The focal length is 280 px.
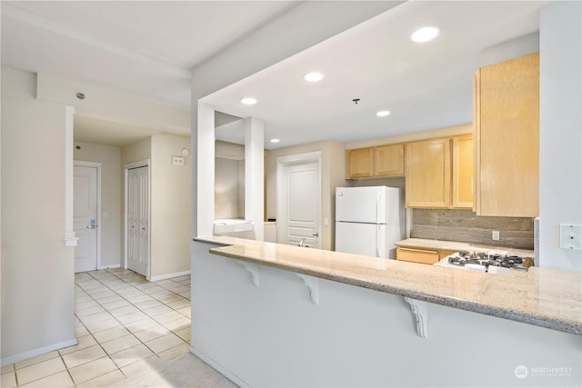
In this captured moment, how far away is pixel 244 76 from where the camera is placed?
2004mm

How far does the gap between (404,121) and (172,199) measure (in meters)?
3.82

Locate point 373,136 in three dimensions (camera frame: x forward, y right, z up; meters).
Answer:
(4.26, 1.25, 0.87)

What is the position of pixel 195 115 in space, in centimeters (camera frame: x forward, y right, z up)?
(251, -86, 70)

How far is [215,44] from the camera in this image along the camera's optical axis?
204 centimetres

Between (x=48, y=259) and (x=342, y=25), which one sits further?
(x=48, y=259)

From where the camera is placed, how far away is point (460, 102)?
2.71 meters

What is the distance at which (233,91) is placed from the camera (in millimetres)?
2240

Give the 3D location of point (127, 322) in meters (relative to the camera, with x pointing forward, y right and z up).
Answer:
(3.15, -1.83, -1.44)

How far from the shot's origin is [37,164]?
251cm

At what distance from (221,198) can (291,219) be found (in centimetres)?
176

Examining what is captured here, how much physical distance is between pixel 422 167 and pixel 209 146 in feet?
9.57

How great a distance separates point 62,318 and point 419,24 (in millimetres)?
3650

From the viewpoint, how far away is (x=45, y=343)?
2537mm

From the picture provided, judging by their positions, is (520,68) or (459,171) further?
(459,171)

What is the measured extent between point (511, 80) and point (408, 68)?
641mm

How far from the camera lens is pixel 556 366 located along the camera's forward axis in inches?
36.7

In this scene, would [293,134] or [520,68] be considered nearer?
[520,68]

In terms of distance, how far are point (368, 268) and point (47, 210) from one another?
113 inches

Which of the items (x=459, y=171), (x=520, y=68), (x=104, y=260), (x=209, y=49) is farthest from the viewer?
(x=104, y=260)

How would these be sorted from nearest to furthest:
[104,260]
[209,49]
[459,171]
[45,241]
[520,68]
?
[520,68] < [209,49] < [45,241] < [459,171] < [104,260]

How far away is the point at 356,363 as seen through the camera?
4.69 ft

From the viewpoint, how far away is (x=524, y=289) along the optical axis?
0.98 m
